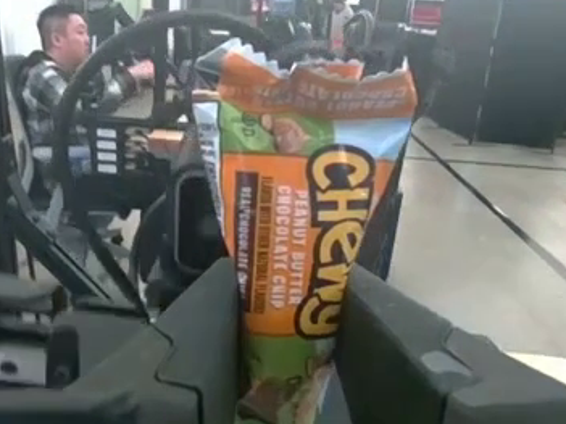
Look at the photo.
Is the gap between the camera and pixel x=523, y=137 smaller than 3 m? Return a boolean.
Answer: false
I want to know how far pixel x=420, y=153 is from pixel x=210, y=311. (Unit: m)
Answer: 5.29 m
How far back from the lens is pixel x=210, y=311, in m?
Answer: 0.08 m
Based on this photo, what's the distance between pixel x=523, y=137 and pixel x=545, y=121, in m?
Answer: 0.25 m
